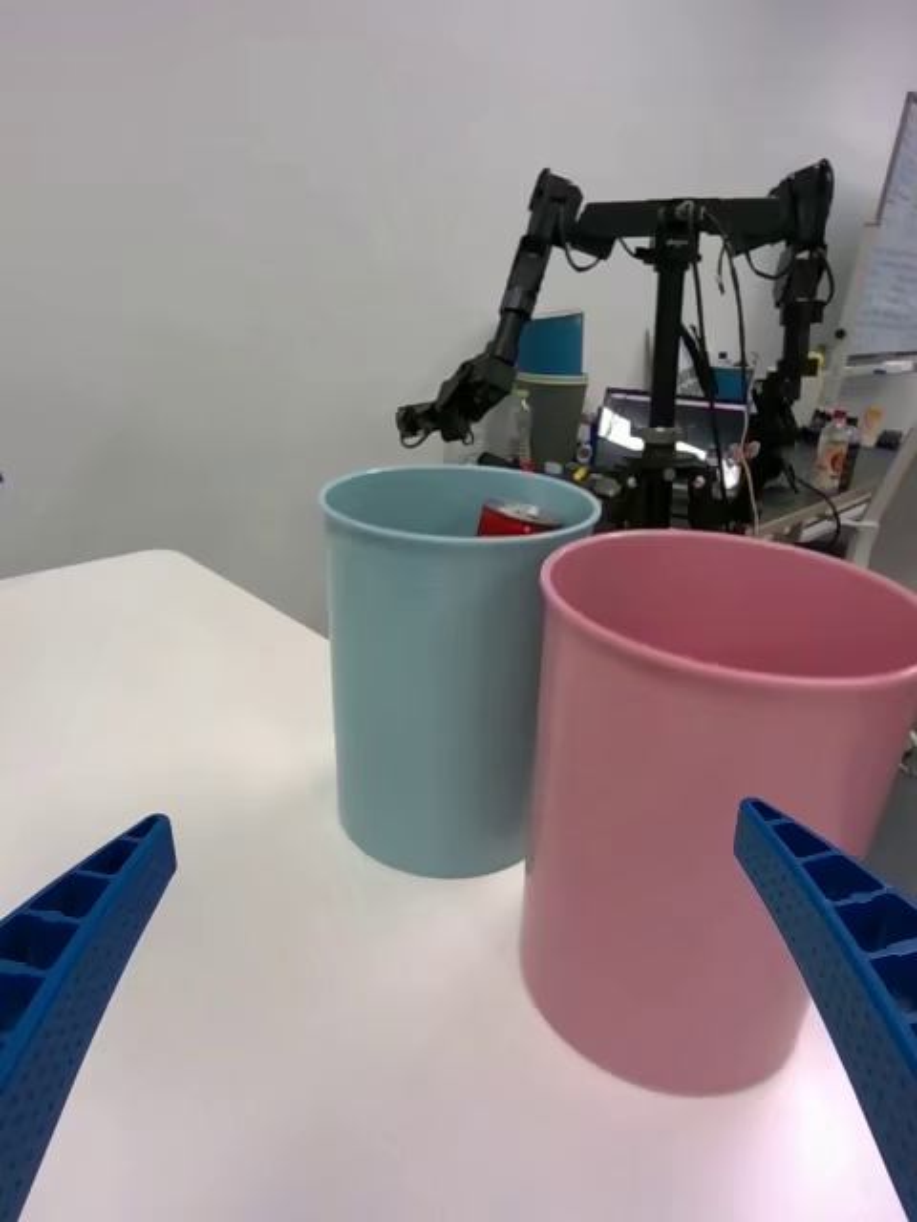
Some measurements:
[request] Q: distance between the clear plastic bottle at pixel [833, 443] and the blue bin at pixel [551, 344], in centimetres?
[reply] 74.7
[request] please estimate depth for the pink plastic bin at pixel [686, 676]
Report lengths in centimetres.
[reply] 25.6
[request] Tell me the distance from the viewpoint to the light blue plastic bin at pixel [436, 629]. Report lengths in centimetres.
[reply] 38.9
